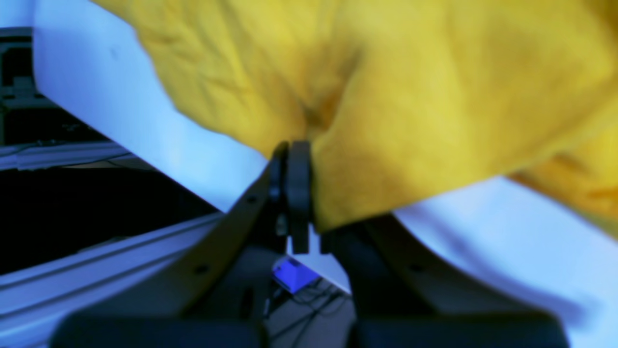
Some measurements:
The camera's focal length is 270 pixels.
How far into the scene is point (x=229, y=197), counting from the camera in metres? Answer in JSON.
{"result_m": 0.19}
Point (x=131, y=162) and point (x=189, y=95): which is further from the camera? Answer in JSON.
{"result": "point (x=131, y=162)"}
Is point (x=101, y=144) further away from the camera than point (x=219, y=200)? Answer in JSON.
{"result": true}
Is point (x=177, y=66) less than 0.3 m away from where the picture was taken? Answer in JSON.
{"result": true}
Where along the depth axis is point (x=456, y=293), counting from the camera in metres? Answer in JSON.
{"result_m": 0.05}
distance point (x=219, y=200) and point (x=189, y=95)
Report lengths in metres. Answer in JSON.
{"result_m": 0.08}
